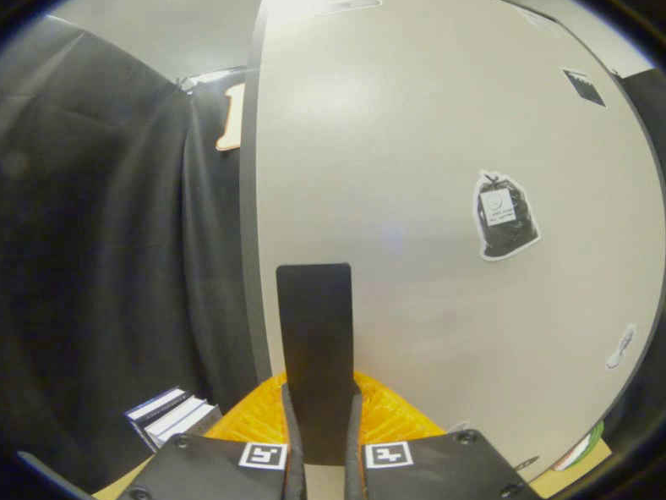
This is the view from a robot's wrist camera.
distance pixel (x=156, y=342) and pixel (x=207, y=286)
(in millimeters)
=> 249 mm
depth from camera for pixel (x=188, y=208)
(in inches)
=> 30.2 in
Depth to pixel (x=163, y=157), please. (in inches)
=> 27.4 in
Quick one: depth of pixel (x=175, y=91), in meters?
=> 0.695 m
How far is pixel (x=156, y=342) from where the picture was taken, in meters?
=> 0.627 m
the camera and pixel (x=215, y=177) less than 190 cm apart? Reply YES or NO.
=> YES
